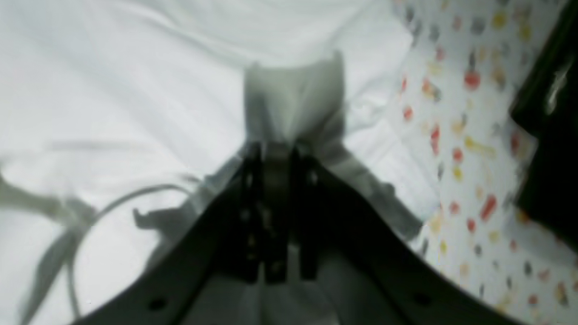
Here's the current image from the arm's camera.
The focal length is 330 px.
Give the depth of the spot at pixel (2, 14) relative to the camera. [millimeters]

197 mm

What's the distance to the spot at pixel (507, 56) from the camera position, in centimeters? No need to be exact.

27 cm

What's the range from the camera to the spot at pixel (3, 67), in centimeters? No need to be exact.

20 cm

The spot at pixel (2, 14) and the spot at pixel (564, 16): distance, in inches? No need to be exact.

16 in

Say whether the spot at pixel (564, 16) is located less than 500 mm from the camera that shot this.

Yes

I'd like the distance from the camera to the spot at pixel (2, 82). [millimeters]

195 mm

